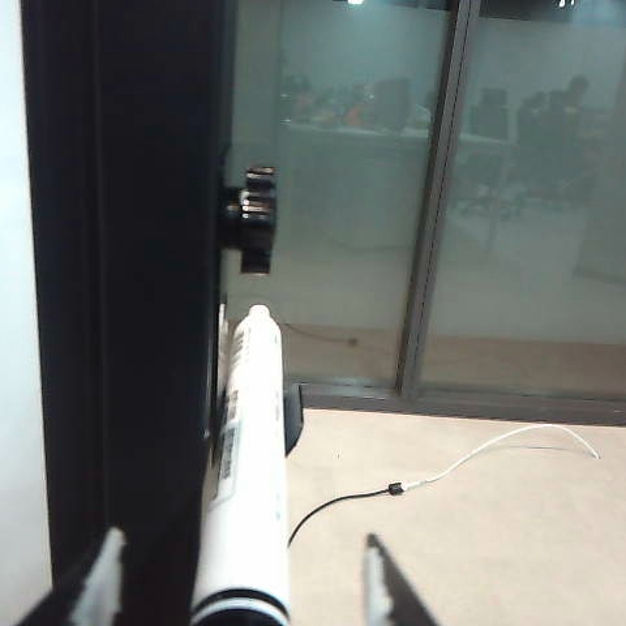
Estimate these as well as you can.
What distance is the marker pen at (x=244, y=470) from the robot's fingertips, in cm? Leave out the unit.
2.0
